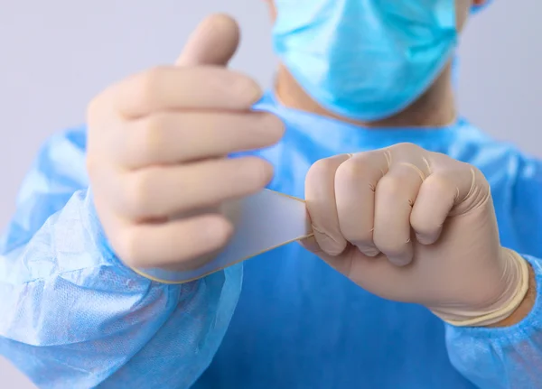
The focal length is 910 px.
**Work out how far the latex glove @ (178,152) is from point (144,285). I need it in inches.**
4 in

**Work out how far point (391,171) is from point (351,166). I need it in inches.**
1 in

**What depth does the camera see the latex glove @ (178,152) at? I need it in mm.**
455 mm

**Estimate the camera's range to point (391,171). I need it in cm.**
55 cm

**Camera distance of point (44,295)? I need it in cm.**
55 cm

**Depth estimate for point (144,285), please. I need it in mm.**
525 mm

